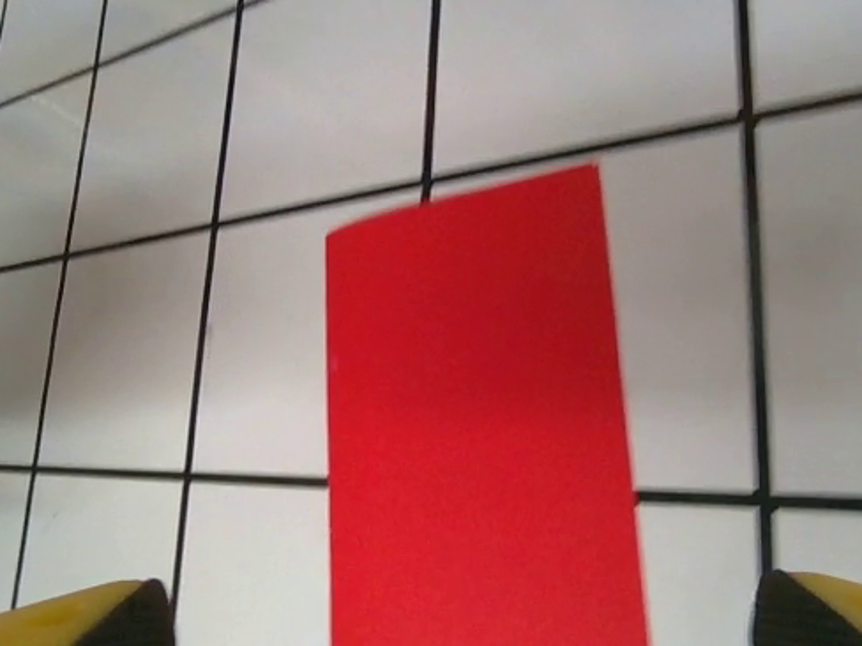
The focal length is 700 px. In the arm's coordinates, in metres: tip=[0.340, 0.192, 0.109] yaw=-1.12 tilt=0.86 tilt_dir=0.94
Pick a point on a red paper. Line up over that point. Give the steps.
Red paper: at (490, 636)
Spot straight below the gripper: (650, 581)
Gap right in the picture ≈ -0.046 m
Gap up in the picture ≈ -0.014 m
Picture right, in the arm's axes = (cos(yaw), sin(yaw)) = (cos(-1.12), sin(-1.12)) = (0.436, -0.900)
Picture up, in the arm's axes = (-sin(yaw), cos(yaw)) = (0.900, 0.436)
Move = gap right · picture right + gap up · picture up = -0.046 · (0.436, -0.900) + (-0.014) · (0.900, 0.436) = (-0.033, 0.035) m
New position = tip + move = (0.340, 0.192) + (-0.033, 0.035) = (0.307, 0.227) m
Distance to move = √((-0.033)² + 0.035²) = 0.048 m
Lined up to begin with (within 0.02 m)? 0.048 ≥ 0.02, so no
